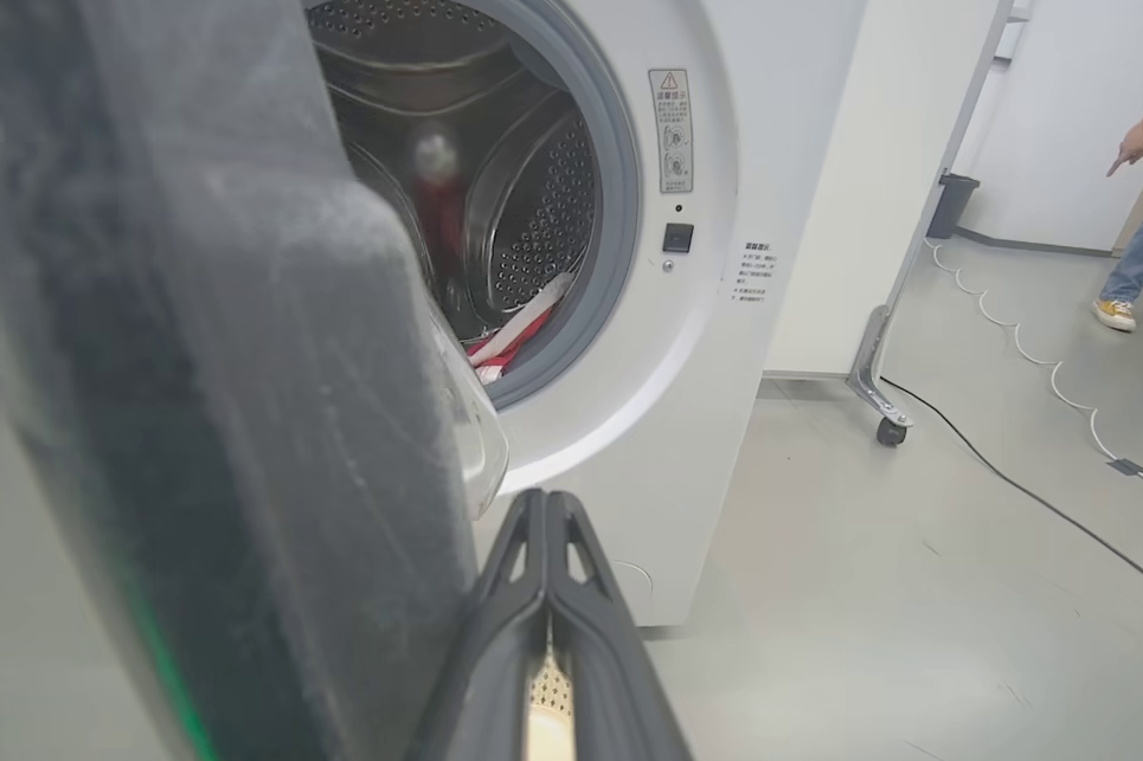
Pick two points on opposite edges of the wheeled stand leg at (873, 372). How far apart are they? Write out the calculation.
Physical span ≈ 22.0 cm
Edges: (866, 330), (887, 445)
Span in the image = sqrt((887 - 866)^2 + (445 - 330)^2) = 117 px
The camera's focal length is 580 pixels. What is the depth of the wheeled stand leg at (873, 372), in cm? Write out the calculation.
Depth = focal length * physical span / span in the image = 580 * 22.0 / 117 = 109.1 cm
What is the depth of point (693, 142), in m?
0.38
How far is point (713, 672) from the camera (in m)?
0.60
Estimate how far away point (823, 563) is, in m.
0.76
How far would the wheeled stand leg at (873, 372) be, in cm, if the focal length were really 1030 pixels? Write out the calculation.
Depth = focal length * physical span / span in the image = 1030 * 22.0 / 117 = 193.7 cm
